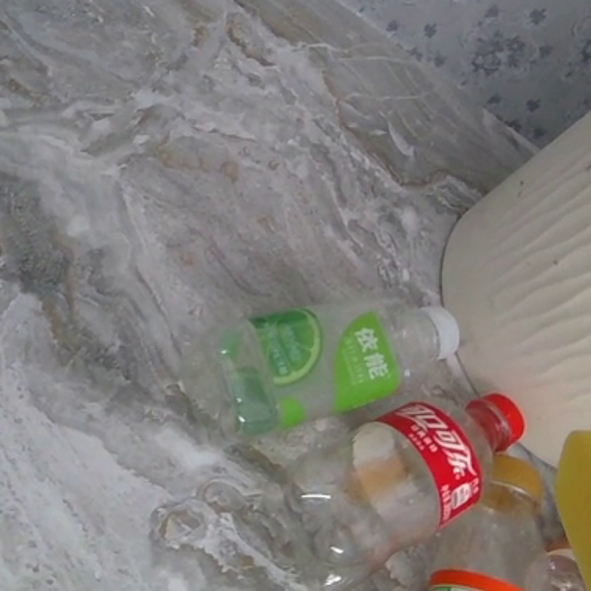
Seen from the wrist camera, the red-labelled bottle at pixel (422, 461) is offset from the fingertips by 0.085 m right.
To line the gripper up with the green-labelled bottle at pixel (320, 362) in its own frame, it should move 0.036 m right and 0.116 m down.
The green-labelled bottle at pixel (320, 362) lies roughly 0.216 m from the fingertips.
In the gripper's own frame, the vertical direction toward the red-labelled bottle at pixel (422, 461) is down.
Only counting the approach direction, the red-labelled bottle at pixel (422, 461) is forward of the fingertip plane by 0.154 m.
